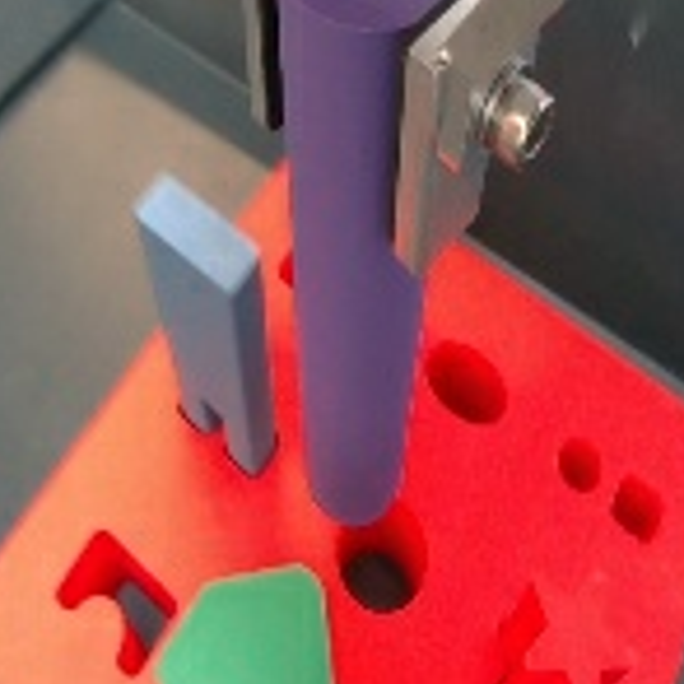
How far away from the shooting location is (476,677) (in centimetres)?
26.9

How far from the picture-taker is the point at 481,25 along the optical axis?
0.11m

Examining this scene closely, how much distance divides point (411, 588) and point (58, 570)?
0.14 meters

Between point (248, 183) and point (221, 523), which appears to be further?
point (248, 183)

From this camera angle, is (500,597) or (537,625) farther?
(500,597)

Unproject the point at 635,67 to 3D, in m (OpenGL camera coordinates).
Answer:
(0.128, 0.090, -0.314)

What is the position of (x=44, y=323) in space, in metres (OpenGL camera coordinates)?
(-0.156, 0.008, -0.377)

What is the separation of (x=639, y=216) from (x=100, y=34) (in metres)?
0.34

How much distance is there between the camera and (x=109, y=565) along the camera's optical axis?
11.94 inches

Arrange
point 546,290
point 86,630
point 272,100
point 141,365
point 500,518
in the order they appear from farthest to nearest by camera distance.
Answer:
point 546,290
point 141,365
point 500,518
point 86,630
point 272,100

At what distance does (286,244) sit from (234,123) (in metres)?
0.12

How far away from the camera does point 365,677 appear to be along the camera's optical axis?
0.27 meters

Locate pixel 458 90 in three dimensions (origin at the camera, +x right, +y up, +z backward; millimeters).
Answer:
(18, 29, -109)

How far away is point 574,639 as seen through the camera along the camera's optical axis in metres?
0.22

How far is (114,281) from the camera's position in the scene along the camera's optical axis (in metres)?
0.39

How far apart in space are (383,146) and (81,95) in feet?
1.19

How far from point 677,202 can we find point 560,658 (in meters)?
0.18

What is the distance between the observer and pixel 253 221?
13.76 inches

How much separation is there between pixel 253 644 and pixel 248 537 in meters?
0.12

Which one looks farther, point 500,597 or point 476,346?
point 476,346

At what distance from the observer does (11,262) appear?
15.41 inches

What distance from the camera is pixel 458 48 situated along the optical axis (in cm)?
10.8

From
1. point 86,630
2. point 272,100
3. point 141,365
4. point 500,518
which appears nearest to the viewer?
point 272,100
